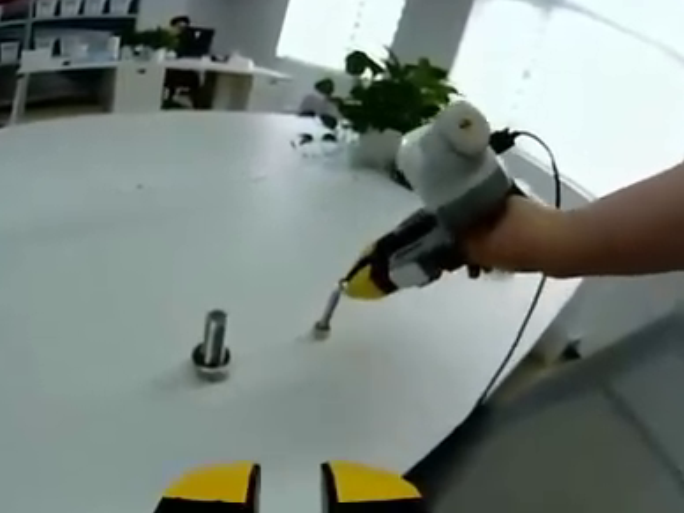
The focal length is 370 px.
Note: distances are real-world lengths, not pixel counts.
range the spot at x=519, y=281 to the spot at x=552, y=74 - 2.273 meters
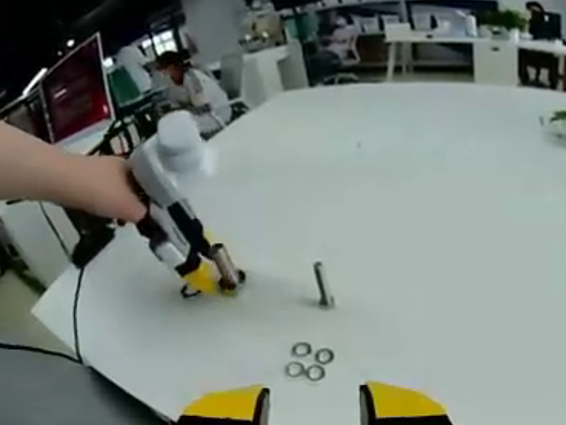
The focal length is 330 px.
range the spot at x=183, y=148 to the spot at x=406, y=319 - 0.268 meters
